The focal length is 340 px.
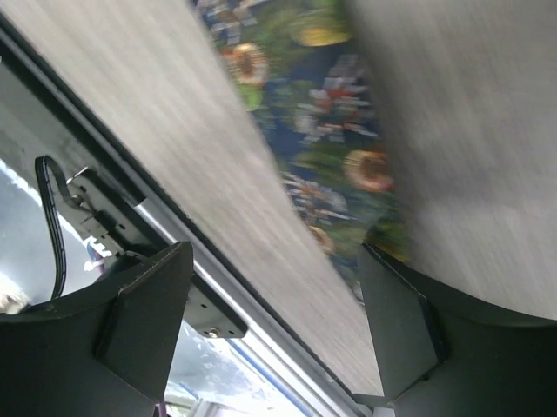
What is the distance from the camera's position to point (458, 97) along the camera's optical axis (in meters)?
0.126

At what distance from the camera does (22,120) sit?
0.241 meters

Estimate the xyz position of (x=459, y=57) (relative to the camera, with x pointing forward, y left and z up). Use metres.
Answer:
(0.117, -0.062, 0.052)

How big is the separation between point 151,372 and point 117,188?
18.4cm

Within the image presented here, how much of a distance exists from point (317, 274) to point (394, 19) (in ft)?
0.519

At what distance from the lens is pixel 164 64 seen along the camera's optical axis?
6.56 inches

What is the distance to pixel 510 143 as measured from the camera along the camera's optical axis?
12.9 cm

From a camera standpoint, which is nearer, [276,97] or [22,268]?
[276,97]

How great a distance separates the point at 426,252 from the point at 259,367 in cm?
26.2

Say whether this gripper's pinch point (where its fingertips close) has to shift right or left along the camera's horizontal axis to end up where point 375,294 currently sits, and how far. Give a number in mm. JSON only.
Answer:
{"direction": "right", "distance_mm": 37}

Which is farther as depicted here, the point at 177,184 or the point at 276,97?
the point at 177,184

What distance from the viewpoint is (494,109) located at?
12.4cm

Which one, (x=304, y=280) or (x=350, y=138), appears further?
(x=304, y=280)

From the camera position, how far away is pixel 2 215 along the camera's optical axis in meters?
0.368

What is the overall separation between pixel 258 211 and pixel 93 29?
0.129 meters

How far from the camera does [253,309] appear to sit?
29.9cm

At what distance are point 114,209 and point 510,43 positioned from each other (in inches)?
10.50

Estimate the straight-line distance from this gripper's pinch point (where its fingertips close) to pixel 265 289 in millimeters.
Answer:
128

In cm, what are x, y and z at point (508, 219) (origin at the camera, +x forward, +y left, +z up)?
(15.0, -10.1, -0.5)

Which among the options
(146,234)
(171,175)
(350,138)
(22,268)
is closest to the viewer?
(350,138)

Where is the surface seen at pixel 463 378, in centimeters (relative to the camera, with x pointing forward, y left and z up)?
(6.5, -3.6, -3.3)

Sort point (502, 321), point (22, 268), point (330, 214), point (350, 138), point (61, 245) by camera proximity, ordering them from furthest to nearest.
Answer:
point (22, 268) > point (61, 245) > point (330, 214) > point (350, 138) > point (502, 321)

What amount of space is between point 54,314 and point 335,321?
0.728 feet

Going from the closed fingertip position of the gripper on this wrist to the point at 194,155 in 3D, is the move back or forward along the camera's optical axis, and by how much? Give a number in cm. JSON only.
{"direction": "forward", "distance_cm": 5.1}

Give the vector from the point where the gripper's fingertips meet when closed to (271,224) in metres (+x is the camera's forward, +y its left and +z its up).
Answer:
(0.065, 0.003, 0.008)

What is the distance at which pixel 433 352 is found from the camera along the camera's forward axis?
7.7 centimetres

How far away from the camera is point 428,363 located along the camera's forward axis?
0.080 metres
